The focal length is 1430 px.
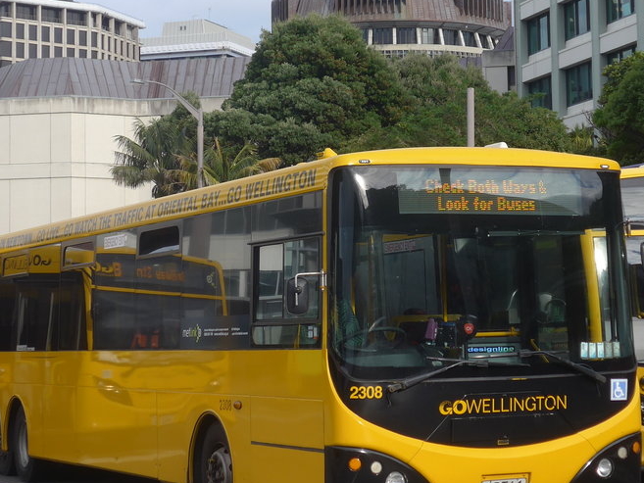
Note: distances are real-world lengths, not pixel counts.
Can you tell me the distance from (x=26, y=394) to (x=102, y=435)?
8.82 ft

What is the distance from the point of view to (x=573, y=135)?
52931 millimetres

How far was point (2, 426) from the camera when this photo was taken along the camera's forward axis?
17.7 metres

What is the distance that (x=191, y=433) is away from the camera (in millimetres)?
12262

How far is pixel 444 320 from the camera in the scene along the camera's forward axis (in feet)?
32.8

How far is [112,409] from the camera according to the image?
14195 mm

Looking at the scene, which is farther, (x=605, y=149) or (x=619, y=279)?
(x=605, y=149)

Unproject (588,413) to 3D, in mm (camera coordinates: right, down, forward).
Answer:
(1935, 1252, 10375)

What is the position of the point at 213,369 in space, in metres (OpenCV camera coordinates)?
(-0.89, 1.05, 11.84)

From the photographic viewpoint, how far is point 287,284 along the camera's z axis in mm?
10272

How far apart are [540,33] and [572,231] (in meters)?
58.5

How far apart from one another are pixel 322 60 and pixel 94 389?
41.0 m

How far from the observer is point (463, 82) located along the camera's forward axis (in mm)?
55296

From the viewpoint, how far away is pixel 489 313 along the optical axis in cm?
1012

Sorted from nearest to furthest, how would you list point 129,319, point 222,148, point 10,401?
point 129,319, point 10,401, point 222,148

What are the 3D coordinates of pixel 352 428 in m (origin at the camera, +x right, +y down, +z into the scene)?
(0.21, 1.27, 9.78)

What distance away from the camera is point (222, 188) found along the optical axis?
12.1m

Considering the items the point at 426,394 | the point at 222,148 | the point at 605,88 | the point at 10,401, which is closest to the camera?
the point at 426,394

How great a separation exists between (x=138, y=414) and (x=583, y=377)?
15.9 feet

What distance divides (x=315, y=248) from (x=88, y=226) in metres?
5.45

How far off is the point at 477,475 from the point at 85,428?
19.8 ft

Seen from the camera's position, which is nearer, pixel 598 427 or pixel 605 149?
pixel 598 427

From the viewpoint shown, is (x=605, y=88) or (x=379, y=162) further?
(x=605, y=88)
